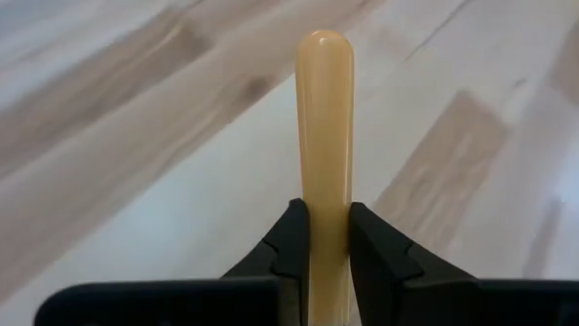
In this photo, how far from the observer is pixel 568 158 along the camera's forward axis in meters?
0.226

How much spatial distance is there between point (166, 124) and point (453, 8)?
10.13 inches

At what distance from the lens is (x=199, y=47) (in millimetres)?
190

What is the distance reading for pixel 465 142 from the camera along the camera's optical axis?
0.682 feet

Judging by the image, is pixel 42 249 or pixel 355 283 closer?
pixel 355 283

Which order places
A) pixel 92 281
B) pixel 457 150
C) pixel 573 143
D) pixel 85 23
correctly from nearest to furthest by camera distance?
pixel 92 281
pixel 85 23
pixel 457 150
pixel 573 143

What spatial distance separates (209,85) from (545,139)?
0.799 ft

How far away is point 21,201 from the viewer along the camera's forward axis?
0.137m

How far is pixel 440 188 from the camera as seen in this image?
0.188 metres

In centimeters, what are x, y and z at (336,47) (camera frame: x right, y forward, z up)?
(1.4, 9.0, 3.3)

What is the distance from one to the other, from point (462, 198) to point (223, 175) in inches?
5.63

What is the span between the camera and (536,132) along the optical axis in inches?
9.00

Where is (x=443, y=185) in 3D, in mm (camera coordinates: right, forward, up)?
(95, 190, -14)

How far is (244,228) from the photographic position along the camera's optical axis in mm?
154

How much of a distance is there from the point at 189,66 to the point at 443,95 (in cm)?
17.2

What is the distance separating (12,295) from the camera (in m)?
0.124

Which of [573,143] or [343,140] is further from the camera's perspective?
[573,143]

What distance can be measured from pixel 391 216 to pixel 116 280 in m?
0.137

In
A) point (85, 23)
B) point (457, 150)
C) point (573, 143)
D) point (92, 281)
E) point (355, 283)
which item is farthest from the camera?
point (573, 143)

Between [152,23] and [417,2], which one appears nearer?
[152,23]

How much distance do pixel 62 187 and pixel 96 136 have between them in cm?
2.8

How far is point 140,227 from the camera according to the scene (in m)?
0.143

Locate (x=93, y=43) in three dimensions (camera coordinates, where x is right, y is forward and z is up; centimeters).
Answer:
(-10.8, 17.5, 6.5)
